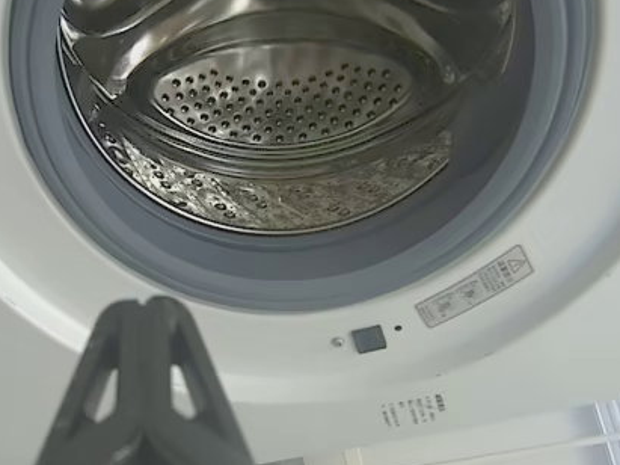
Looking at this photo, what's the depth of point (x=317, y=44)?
~79.7 cm.
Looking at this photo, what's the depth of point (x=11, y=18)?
~42.6 cm.
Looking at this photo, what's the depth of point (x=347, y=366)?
~58.2 cm.
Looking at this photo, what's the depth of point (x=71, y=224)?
~50.6 cm.
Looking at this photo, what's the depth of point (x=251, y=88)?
~78.1 cm.
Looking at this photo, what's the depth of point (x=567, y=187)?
~50.5 cm.
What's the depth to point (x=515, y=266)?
~53.7 cm.
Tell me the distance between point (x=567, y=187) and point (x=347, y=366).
~20.3 cm.
